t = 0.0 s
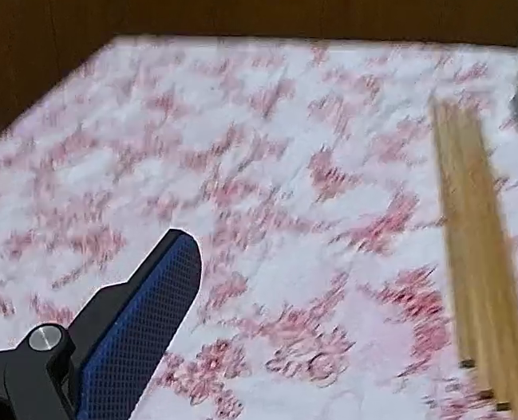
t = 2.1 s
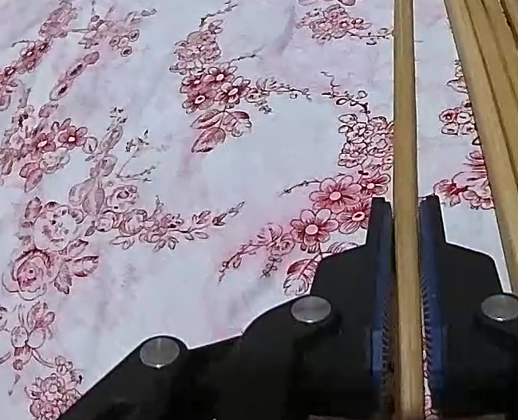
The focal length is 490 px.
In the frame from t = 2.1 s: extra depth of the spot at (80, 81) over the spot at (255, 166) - 0.03 m.
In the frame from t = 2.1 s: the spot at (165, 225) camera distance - 0.15 m.
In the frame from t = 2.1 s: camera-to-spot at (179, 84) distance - 0.17 m.
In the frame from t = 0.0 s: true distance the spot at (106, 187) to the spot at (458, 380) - 0.27 m.
